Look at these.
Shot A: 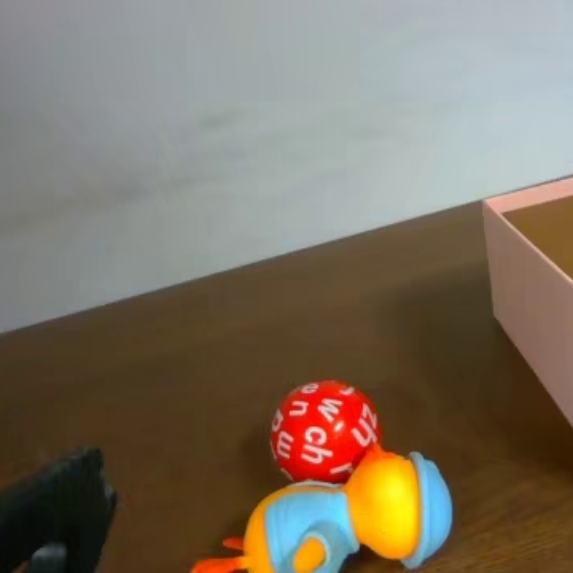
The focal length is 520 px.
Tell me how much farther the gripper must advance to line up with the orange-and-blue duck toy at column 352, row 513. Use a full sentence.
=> Ignoring sideways offset, the orange-and-blue duck toy at column 352, row 513 is ahead of the fingertips along the approach axis by 10.6 centimeters.
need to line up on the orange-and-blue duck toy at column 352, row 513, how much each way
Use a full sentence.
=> For a straight-on approach to the orange-and-blue duck toy at column 352, row 513, shift the end effector 0.4 centimeters left and 13.7 centimeters down.
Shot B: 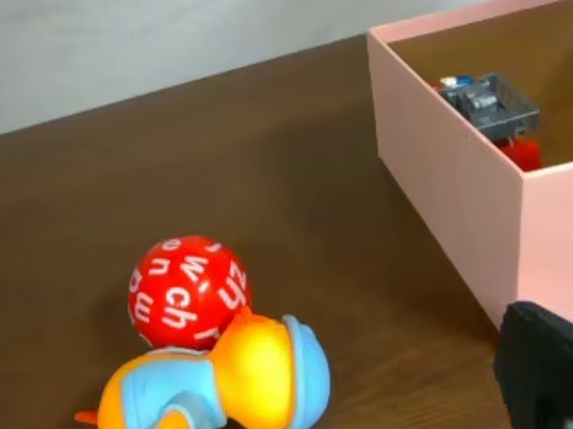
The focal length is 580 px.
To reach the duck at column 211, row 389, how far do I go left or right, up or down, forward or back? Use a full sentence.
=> The move that takes the tool tip to the duck at column 211, row 389, in its own frame, is 0.7 centimeters left, 13.6 centimeters down and 10.3 centimeters forward.
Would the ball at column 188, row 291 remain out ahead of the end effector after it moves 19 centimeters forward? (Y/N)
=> N
